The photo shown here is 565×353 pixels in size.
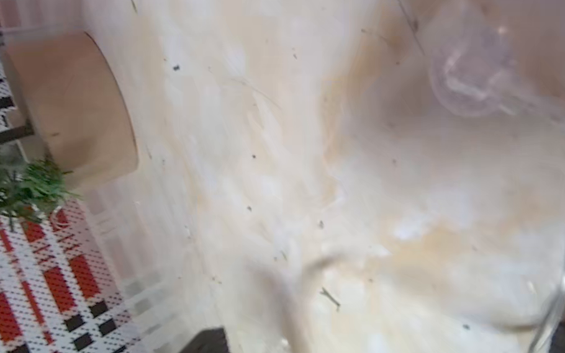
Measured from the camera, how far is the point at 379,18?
0.339 ft

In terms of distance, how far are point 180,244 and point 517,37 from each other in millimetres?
309

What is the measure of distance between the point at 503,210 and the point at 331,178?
2.62 inches

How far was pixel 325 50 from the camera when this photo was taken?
0.126 m

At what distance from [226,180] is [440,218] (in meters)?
0.137

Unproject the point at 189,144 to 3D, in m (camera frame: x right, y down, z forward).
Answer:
(-0.049, -0.018, 0.254)

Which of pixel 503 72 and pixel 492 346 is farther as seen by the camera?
pixel 492 346

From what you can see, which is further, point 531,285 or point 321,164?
point 321,164

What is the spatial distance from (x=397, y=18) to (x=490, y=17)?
26 millimetres

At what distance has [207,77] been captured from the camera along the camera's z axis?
0.666 feet

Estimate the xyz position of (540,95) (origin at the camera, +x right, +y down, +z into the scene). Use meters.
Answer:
(0.052, -0.015, 0.075)

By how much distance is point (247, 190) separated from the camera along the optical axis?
211 mm

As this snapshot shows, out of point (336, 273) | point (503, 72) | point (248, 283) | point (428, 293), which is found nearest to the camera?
point (503, 72)

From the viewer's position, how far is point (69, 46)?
1.095ft

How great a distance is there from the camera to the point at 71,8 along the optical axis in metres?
0.364

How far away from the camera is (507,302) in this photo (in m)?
0.103

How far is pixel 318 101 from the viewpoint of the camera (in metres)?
0.139

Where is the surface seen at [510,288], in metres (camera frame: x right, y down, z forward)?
(0.058, 0.027, 0.100)

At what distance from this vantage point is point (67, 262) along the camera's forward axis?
80.0cm

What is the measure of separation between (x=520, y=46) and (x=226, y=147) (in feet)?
0.517

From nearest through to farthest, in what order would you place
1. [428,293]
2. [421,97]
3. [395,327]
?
[421,97] < [428,293] < [395,327]

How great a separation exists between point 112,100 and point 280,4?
22.6 cm

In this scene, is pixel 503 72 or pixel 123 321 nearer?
pixel 503 72
